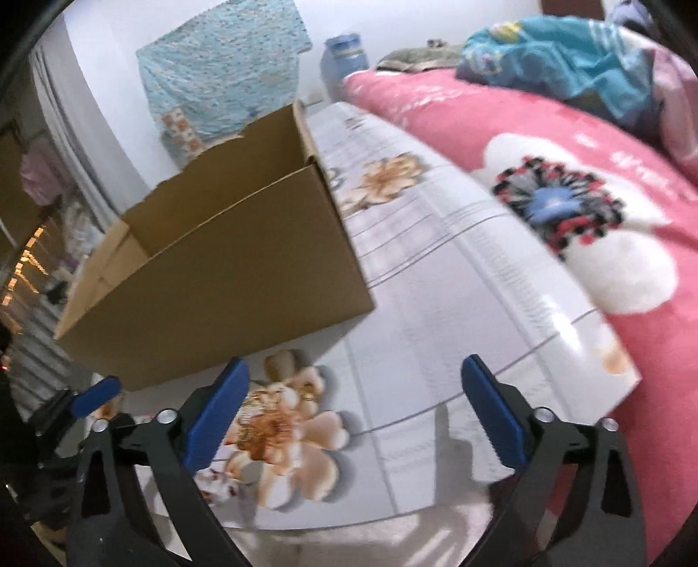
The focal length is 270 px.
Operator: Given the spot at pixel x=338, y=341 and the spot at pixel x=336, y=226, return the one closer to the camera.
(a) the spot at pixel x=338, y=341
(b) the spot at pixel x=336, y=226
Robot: (b)
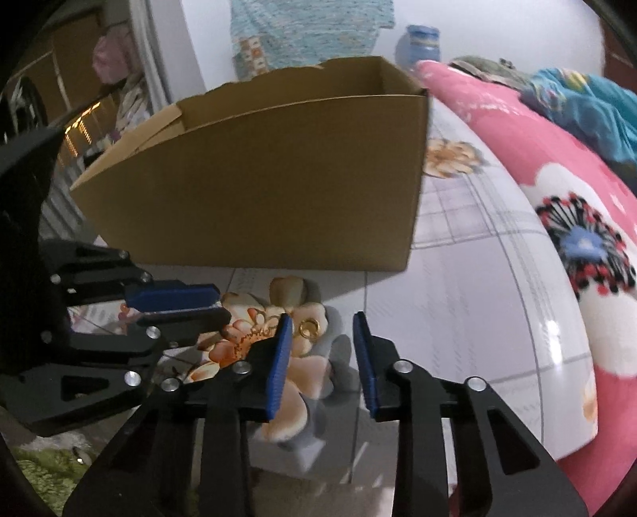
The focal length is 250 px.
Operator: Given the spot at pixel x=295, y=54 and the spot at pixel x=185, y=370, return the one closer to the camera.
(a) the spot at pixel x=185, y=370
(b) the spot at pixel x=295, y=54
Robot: (a)
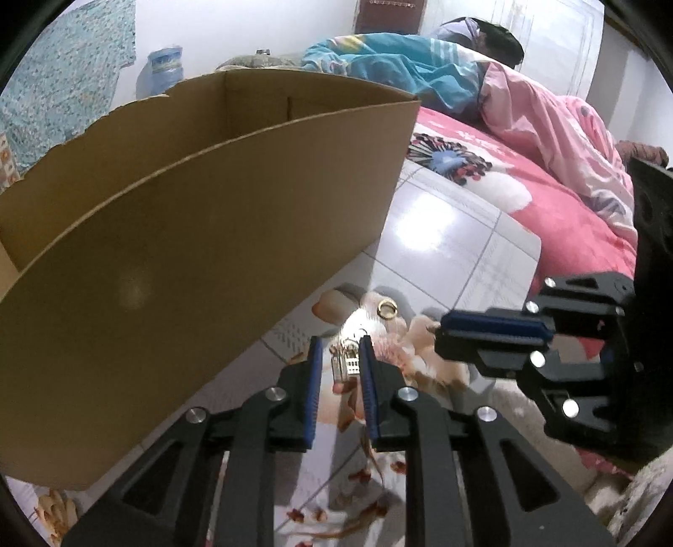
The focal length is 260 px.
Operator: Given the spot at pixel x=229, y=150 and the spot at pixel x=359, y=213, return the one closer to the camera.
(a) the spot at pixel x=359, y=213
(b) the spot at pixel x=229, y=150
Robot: (b)
